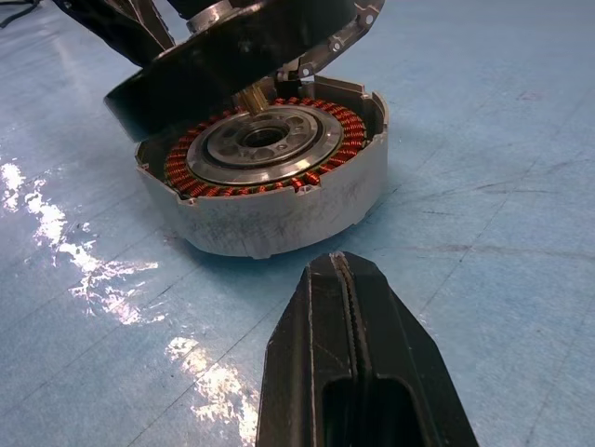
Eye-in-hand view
- Compare the depth of the spot at pixel (88, 150) and the spot at pixel (40, 53). Which is farther? Answer in a sentence.
- Of the two, the spot at pixel (88, 150) and the spot at pixel (40, 53), the farther is the spot at pixel (40, 53).
- Work out how far the spot at pixel (38, 297) is from the camera's viewpoint. Use cm. Tell me briefly.
- The spot at pixel (38, 297) is at a depth of 14.1cm.
- The spot at pixel (250, 142) or the spot at pixel (290, 270): which one is farther away from the camera? Answer in a sentence.
- For the spot at pixel (250, 142) versus the spot at pixel (290, 270), the deeper object is the spot at pixel (250, 142).
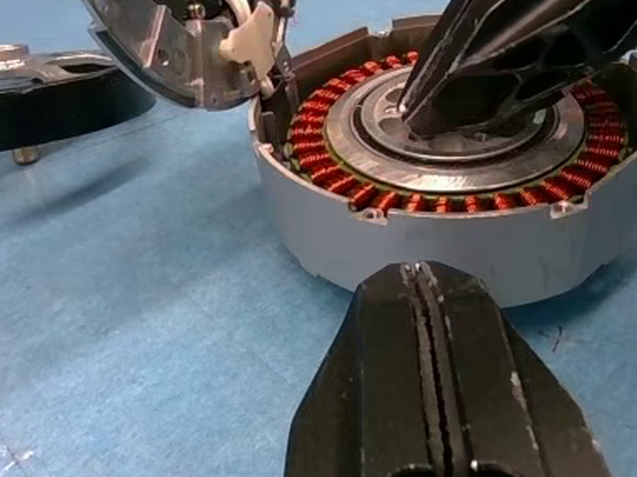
- Compare the depth of the spot at pixel (469, 35) and the spot at pixel (52, 351). Which is farther? Answer in a sentence.
- Of the two, the spot at pixel (469, 35) and the spot at pixel (52, 351), the farther is the spot at pixel (52, 351).
- Work out how far the spot at pixel (619, 207) is from the camera's viewpoint. Use cm. Tell me briefly.
- The spot at pixel (619, 207) is at a depth of 12.5cm.
- The spot at pixel (314, 411) or the spot at pixel (262, 431): which one is farther away from the camera? Answer in a sentence.
- For the spot at pixel (314, 411) versus the spot at pixel (262, 431), the deeper object is the spot at pixel (262, 431).
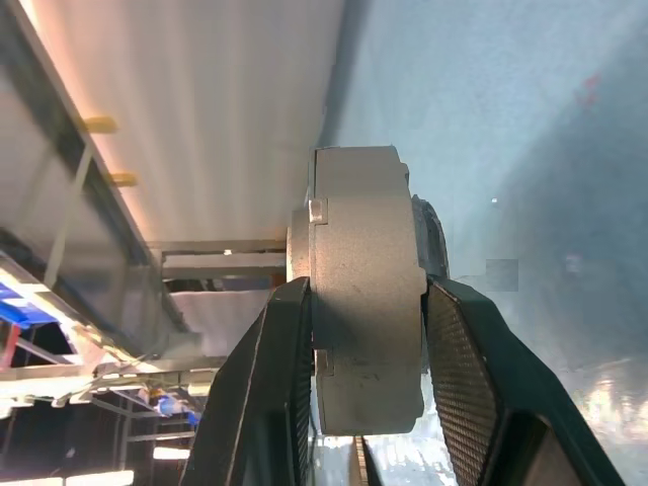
- Compare the depth of the spot at pixel (427, 367) and the spot at pixel (447, 412). Which is farther? Answer in a sentence.
- Of the two, the spot at pixel (427, 367) and the spot at pixel (447, 412), the farther is the spot at pixel (427, 367).
- Work out how far the spot at pixel (23, 282) is from the camera's viewpoint. Use cm. Tell me briefly.
- The spot at pixel (23, 282) is at a depth of 45.7cm.
- The spot at pixel (392, 349) or the spot at pixel (596, 183): which one is farther away from the camera? Answer in a sentence.
- For the spot at pixel (392, 349) versus the spot at pixel (596, 183), the deeper object is the spot at pixel (596, 183).
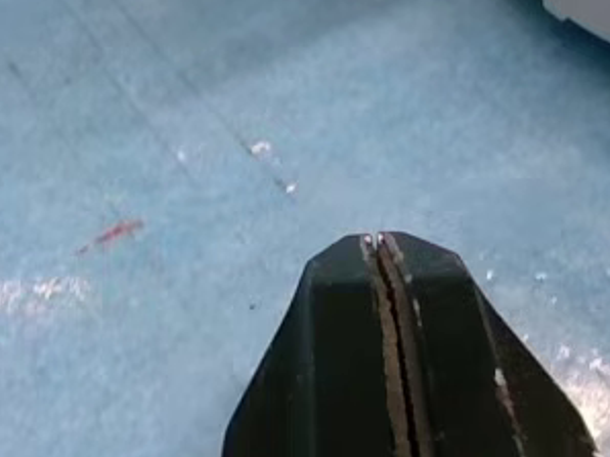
- Compare the depth of the spot at pixel (391, 318) and the spot at pixel (578, 333). Which is farther? Answer in a sentence.
- Of the two, the spot at pixel (391, 318) and the spot at pixel (578, 333), the farther is the spot at pixel (578, 333).
- Work out how far the spot at pixel (242, 294) is from the camera's viewpoint. Use cm. Tell me briefly.
- The spot at pixel (242, 294) is at a depth of 12.1cm.
- The spot at pixel (97, 447) or the spot at pixel (367, 197): which one is farther away from the camera? Answer in a sentence.
- For the spot at pixel (97, 447) versus the spot at pixel (367, 197), the deeper object is the spot at pixel (367, 197).
